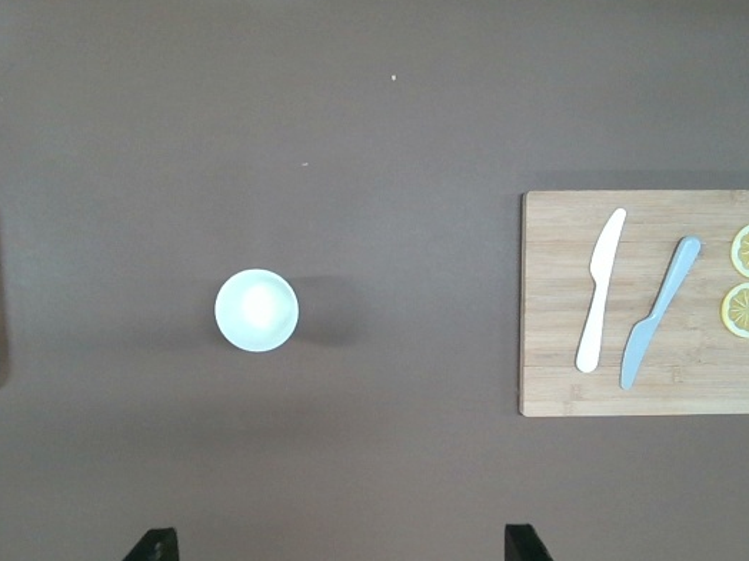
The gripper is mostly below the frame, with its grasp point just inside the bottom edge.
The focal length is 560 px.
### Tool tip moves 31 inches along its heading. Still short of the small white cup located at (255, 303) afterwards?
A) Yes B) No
B

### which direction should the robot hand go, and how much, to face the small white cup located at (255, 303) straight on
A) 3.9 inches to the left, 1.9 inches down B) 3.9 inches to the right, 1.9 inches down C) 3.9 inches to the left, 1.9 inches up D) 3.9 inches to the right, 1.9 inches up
C

